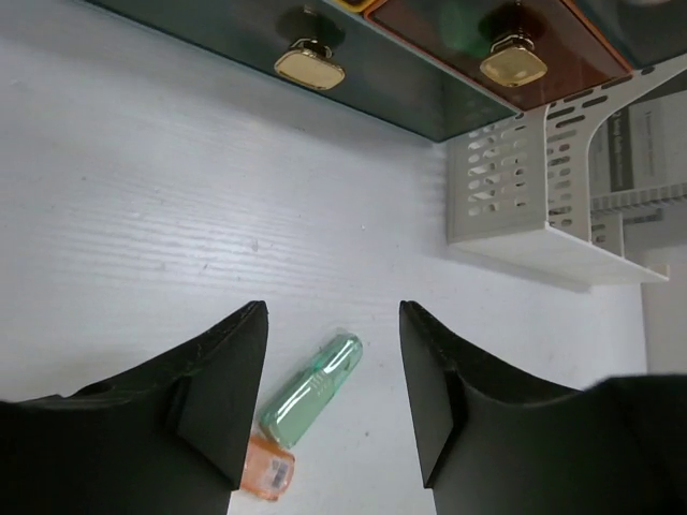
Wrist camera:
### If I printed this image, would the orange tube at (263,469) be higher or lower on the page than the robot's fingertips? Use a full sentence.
The orange tube at (263,469) is lower in the image.

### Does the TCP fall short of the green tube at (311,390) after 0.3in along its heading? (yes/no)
Yes.

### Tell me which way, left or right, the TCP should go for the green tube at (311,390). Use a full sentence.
The lateral correction needed for the green tube at (311,390) is to the left.

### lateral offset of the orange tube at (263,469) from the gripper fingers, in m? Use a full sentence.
The lateral offset of the orange tube at (263,469) from the gripper fingertips is 0.039m left.

